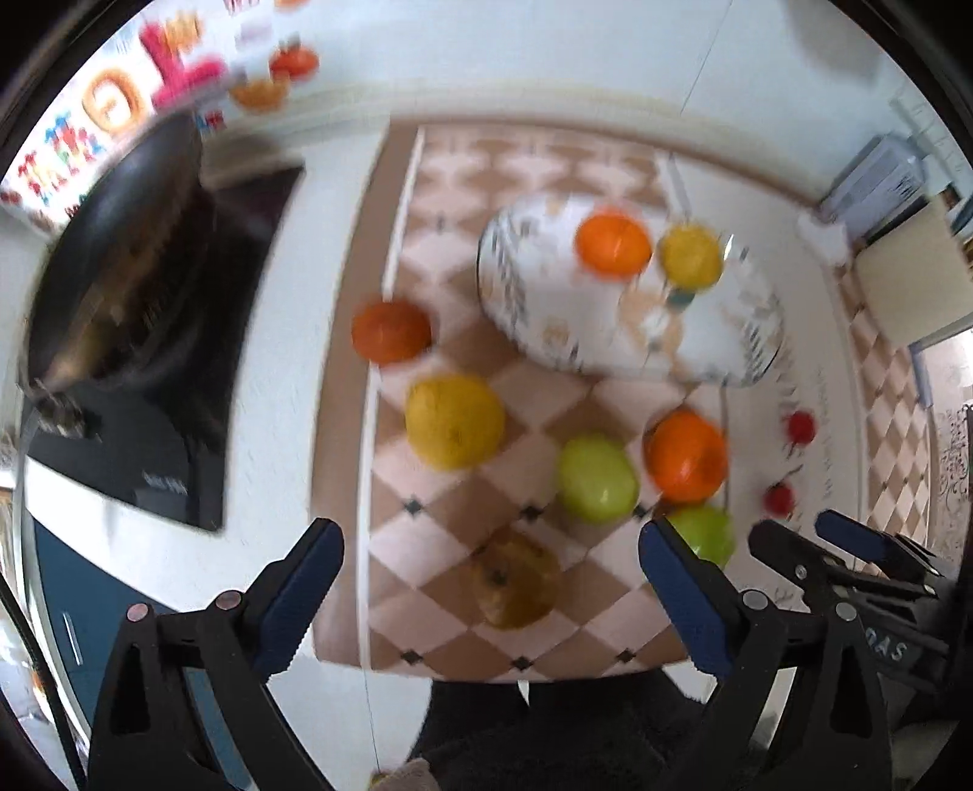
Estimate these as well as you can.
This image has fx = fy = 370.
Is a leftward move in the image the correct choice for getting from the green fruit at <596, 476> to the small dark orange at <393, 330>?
Yes
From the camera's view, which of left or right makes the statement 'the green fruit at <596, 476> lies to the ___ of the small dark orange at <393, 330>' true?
Right
